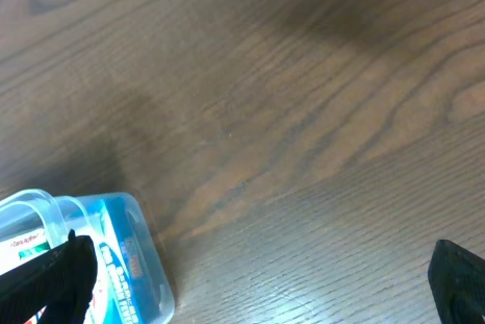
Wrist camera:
how much to nudge the hand left or right for the container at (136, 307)

Around 9.0 cm to the left.

How far forward, along the gripper's axis, is the container from the tips of the jaws?

Looks like 9.6 cm.

My hand camera: how far up or down to the container from my aim?

Target offset 13.6 cm down.

